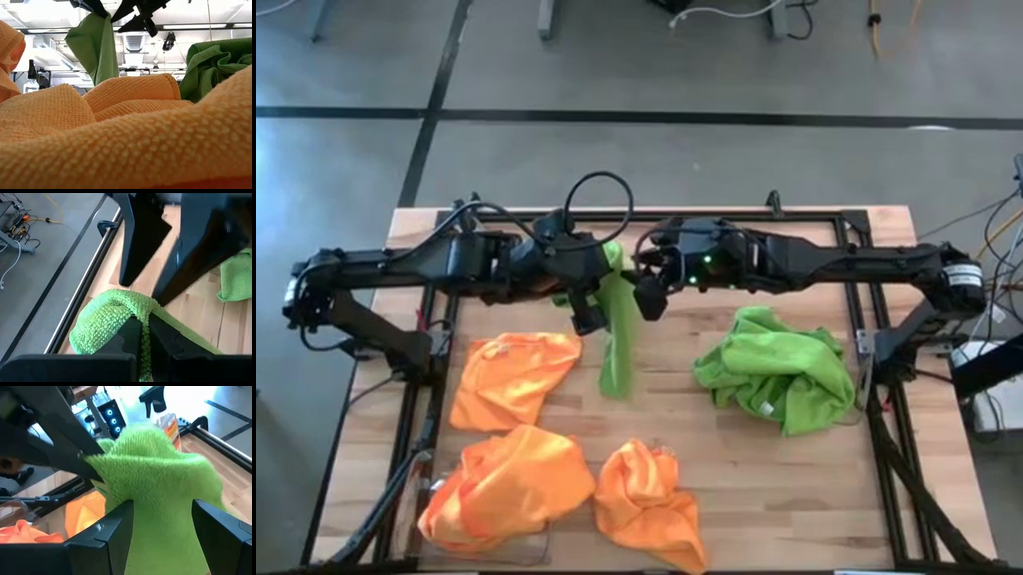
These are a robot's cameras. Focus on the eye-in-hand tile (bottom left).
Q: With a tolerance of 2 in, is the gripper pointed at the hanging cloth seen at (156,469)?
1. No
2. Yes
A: 2.
